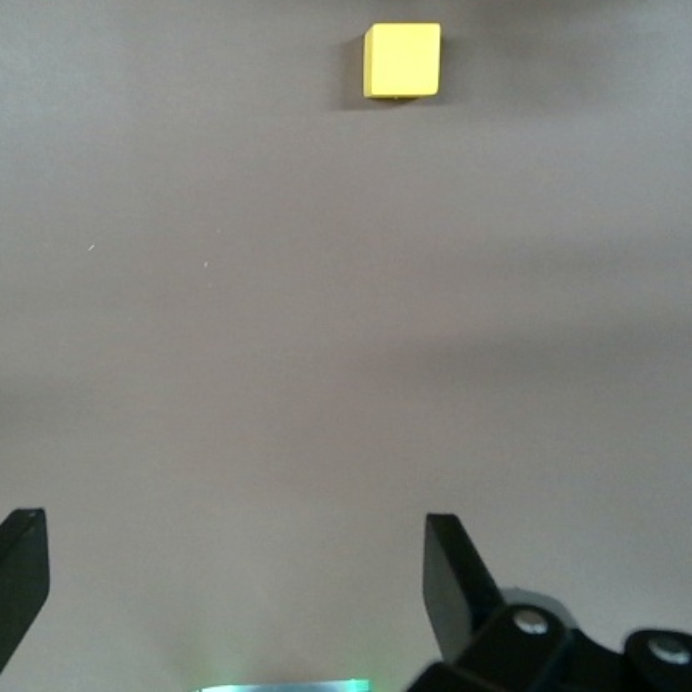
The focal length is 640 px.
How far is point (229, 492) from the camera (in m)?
0.61
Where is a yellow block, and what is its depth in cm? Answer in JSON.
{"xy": [400, 48], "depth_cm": 46.8}
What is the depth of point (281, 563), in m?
0.62
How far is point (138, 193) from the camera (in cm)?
54.3
